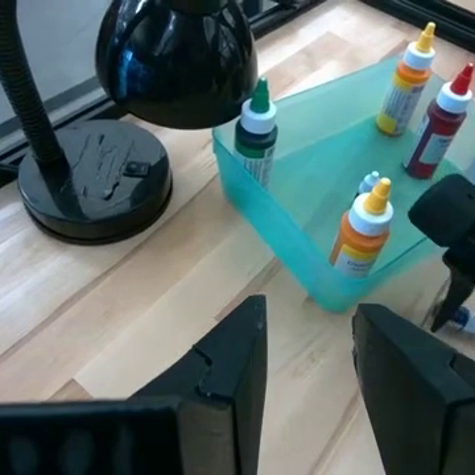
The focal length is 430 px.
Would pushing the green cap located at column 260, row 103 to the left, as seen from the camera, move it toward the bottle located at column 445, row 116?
no
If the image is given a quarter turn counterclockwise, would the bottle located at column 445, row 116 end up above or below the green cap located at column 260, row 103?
above
